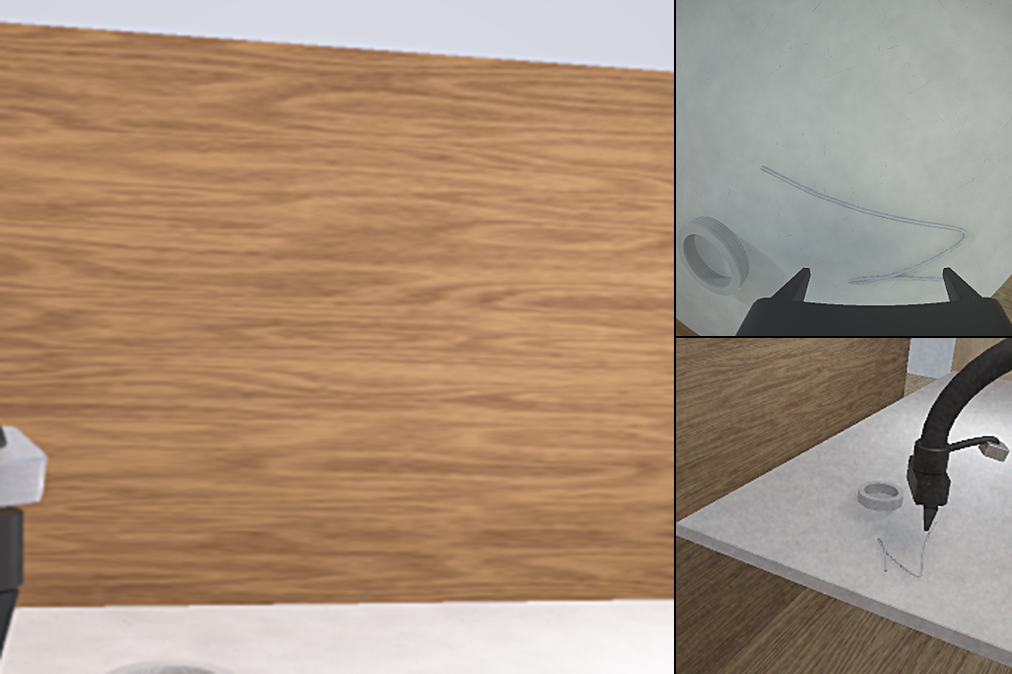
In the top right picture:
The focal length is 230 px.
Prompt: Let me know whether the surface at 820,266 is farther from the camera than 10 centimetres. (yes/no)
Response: yes

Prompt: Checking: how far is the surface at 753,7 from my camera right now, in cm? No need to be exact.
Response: From the lens, the surface at 753,7 is about 18 centimetres away.

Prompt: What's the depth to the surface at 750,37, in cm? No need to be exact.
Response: Relative to the camera, the surface at 750,37 sits at a depth of 19 centimetres.

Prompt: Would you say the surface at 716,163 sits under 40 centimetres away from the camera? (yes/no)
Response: yes

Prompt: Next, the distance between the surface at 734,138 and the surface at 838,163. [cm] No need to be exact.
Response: The distance from the surface at 734,138 to the surface at 838,163 is 11 centimetres.

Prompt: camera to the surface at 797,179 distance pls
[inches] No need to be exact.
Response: Measured from the camera, the surface at 797,179 is 8 inches away.

